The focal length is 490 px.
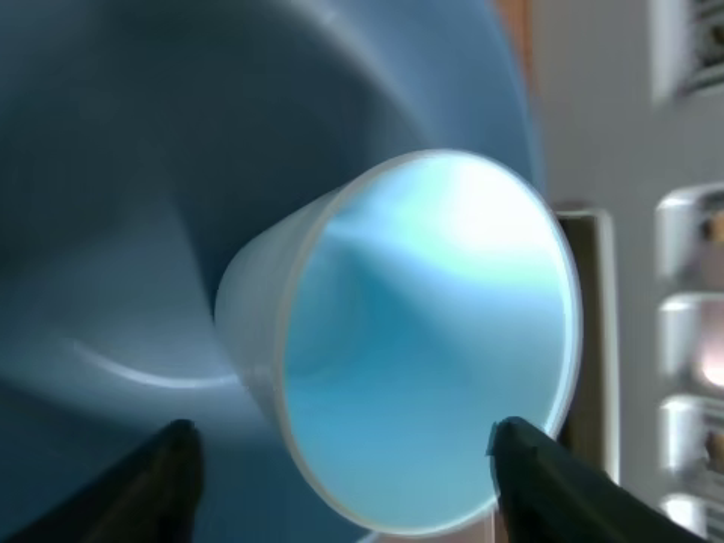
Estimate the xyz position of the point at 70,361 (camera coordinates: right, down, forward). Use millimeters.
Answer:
(-85, 26, 138)

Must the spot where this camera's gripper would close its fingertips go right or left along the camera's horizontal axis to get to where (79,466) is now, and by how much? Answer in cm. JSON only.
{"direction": "left", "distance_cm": 7.3}

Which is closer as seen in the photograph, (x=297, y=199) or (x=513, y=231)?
(x=513, y=231)

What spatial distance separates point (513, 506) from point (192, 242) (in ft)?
0.39

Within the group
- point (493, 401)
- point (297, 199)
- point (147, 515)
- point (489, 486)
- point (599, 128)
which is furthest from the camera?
point (599, 128)

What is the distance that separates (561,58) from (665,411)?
0.16 metres

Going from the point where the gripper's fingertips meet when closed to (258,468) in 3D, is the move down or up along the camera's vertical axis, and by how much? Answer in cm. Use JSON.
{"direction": "down", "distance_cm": 2.8}

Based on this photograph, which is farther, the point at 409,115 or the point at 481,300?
the point at 409,115

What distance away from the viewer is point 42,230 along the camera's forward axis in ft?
0.44

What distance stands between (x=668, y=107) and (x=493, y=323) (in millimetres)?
130

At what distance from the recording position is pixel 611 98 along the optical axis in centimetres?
21.2

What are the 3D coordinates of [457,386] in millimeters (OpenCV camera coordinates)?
(26, 32, 135)

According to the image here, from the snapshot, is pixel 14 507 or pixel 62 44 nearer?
pixel 14 507

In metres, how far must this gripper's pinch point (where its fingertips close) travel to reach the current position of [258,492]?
0.07

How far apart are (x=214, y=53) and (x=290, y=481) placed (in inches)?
5.59

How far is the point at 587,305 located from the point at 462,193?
14.0 cm

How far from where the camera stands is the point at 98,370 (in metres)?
0.14

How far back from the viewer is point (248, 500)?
14.4 centimetres

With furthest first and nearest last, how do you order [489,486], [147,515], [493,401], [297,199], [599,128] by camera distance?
1. [599,128]
2. [297,199]
3. [493,401]
4. [489,486]
5. [147,515]

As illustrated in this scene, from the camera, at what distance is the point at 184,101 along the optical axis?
0.16 metres

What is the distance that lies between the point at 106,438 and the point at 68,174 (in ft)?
0.26

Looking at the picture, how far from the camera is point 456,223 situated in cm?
13.1

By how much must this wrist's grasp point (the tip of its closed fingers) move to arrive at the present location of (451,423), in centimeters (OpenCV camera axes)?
(2.8, 0.6, 3.3)

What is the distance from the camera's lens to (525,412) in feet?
0.39

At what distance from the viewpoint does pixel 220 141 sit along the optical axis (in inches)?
6.42

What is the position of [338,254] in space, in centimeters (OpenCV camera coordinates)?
(-0.8, -0.6, 17.2)

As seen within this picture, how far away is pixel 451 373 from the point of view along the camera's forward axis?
0.14m
